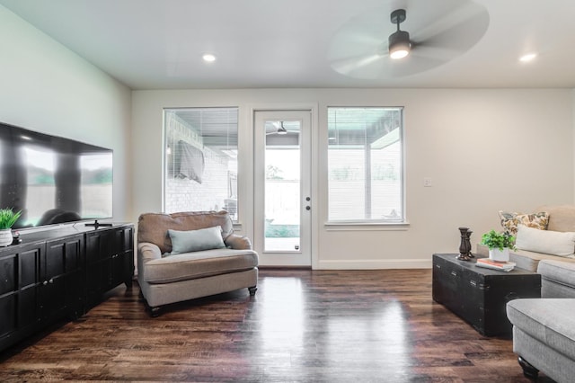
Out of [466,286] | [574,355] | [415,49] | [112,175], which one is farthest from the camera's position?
[112,175]

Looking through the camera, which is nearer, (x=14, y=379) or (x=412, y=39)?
(x=14, y=379)

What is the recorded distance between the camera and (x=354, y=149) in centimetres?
368

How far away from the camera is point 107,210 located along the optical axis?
276cm

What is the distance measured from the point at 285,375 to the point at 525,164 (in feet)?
13.5

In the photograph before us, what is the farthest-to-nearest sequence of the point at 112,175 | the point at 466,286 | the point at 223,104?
the point at 223,104 → the point at 112,175 → the point at 466,286

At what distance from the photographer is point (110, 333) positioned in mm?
1941

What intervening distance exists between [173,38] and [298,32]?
1.15m

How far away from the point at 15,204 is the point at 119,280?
1.18 meters

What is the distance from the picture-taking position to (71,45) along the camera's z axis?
2.53m

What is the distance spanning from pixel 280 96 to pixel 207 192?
1.67m

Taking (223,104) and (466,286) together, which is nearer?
(466,286)

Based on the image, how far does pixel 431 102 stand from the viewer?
3613 mm

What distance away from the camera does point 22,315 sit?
1660mm

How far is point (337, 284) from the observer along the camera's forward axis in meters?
2.97

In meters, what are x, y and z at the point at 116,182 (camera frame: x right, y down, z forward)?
(-2.14, -0.11, 3.29)

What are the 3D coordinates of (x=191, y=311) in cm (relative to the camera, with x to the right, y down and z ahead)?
(-83, 104, 229)

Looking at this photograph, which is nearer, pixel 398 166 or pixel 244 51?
pixel 244 51

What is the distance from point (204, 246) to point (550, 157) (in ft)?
15.2

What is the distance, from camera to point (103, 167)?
271 centimetres

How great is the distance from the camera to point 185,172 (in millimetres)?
3688

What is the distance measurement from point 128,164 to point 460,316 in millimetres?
4066

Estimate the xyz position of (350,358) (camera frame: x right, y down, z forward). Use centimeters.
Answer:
(39, 103, 163)
